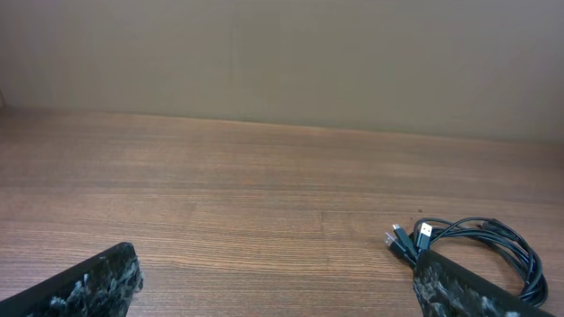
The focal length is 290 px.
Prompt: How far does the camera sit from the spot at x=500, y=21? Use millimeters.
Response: Around 541 millimeters.

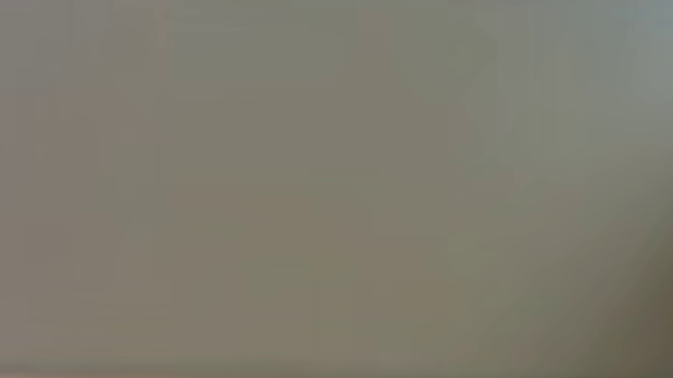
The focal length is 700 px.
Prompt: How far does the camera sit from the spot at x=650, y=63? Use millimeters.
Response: Around 762 millimeters.

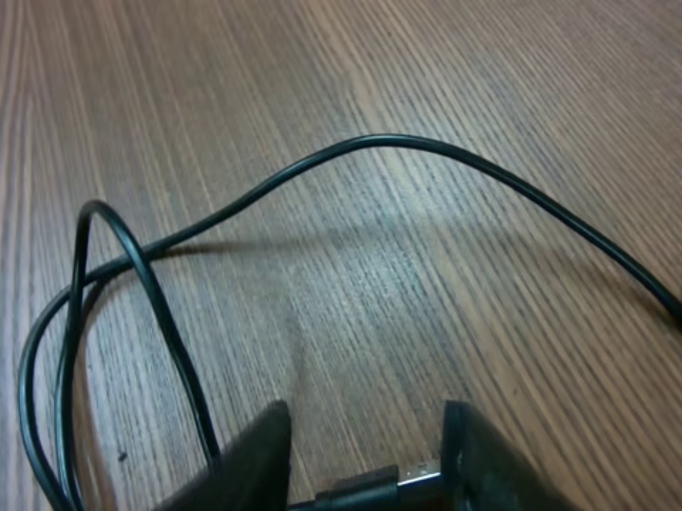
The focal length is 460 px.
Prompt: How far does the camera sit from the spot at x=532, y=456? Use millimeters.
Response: Around 110 millimeters.

